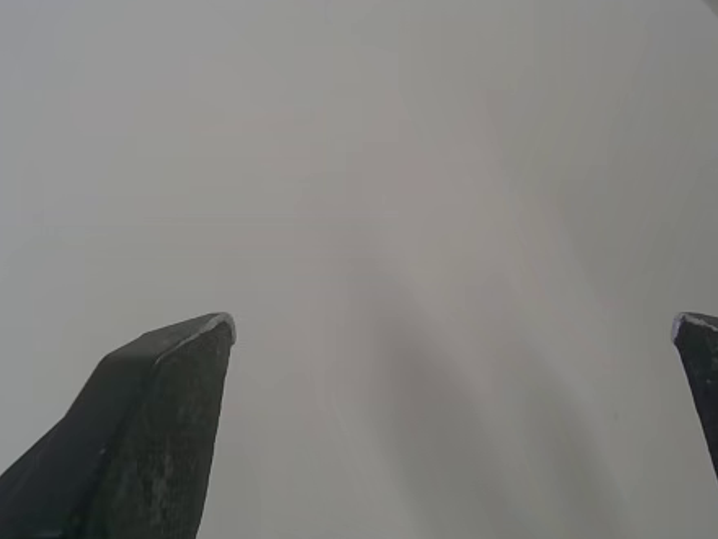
Question: Give me the depth of the surface at column 403, row 456. Use centimeters.
Answer: 15.1

Question: What's the depth to the surface at column 405, row 467? Use centimeters.
Answer: 15.0

Question: Work out how far the surface at column 403, row 456 is from the surface at column 405, row 467. Use centimeters.
Answer: 0.3

